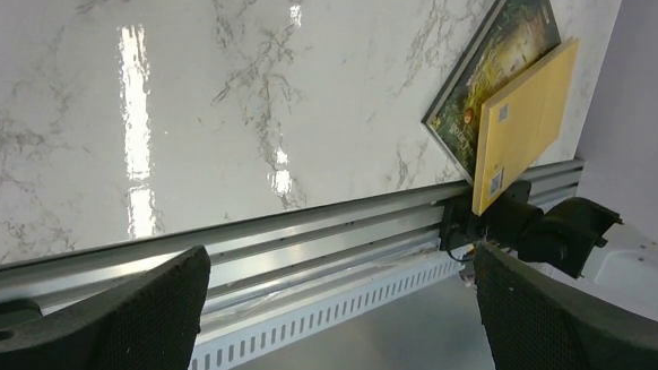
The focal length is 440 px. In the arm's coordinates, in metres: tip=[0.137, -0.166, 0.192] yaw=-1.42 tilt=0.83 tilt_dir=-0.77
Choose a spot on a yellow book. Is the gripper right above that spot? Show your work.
Yellow book: at (521, 118)
Where the gripper would land: (147, 137)
Offset right in the image ≈ 0.407 m
Offset up in the image ≈ -0.048 m (measured parallel to the ground, though from here the point appears above the landing spot)
Image right, in the arm's axes = (cos(yaw), sin(yaw)) = (cos(-1.42), sin(-1.42)) = (0.150, -0.989)
Image up, in the arm's axes = (-sin(yaw), cos(yaw)) = (0.989, 0.150)
Move = offset right · image right + offset up · image up = 0.407 · (0.150, -0.989) + (-0.048) · (0.989, 0.150) = (0.014, -0.410) m
Goal = tip + move = (0.137, -0.166) + (0.014, -0.410) = (0.151, -0.576) m
Distance to move = √(0.014² + (-0.410)²) = 0.410 m
Lined up (within 0.02 m)? 0.410 ≥ 0.02, so no
